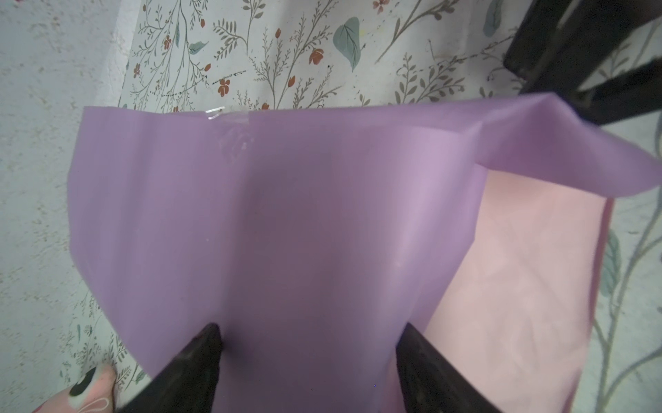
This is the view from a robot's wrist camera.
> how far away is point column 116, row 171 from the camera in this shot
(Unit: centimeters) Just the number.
13.4
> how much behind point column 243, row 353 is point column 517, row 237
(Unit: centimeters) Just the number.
2.0
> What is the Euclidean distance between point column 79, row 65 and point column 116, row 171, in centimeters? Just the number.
34.8
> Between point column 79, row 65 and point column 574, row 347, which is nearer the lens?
point column 574, row 347
